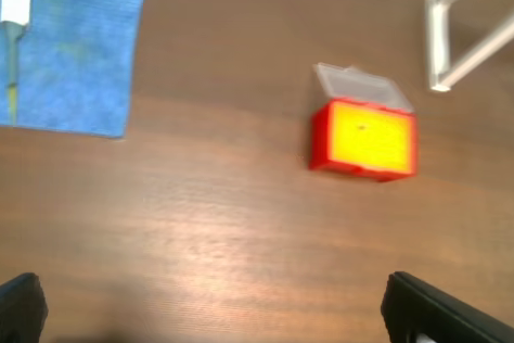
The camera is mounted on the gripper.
### For the next grasp on the cloth at [72, 66], shift left or shift right?
Left.

### How far must you still advance to be level with the cloth at [72, 66] in meters?
Around 0.380m.

